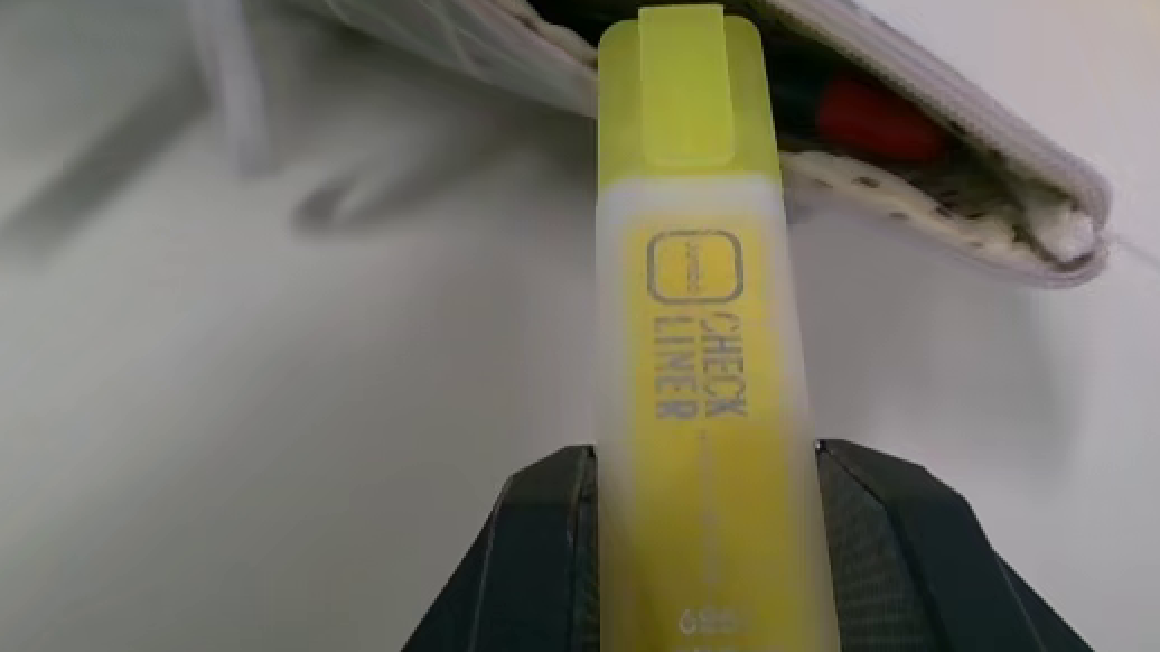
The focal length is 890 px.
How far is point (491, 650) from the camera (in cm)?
6.4
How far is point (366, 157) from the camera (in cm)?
21.5
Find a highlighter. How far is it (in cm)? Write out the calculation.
Position in the image: (711, 516)
Edges: (602, 420), (808, 413)
Apparent size = √((808 − 602)² + (420 − 413)²) = 206 px
True size ≈ 2.2 cm
Distance from the camera = focal length × true size / apparent size = 890 × 2.2 / 206 = 9.5 cm
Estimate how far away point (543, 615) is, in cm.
6.6
